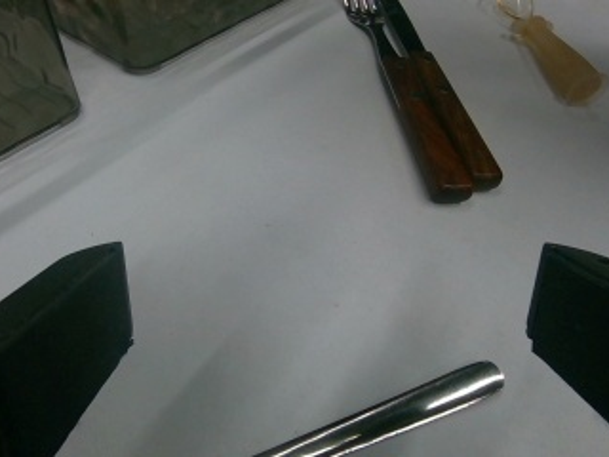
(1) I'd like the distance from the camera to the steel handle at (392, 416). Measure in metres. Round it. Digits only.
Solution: 0.12
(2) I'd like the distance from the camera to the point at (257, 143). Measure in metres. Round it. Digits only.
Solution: 0.18
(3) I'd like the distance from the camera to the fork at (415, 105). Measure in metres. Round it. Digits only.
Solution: 0.19
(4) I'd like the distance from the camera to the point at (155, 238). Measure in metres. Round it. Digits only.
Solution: 0.14
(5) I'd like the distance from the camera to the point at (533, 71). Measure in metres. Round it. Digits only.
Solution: 0.25
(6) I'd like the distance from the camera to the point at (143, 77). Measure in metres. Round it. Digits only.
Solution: 0.20
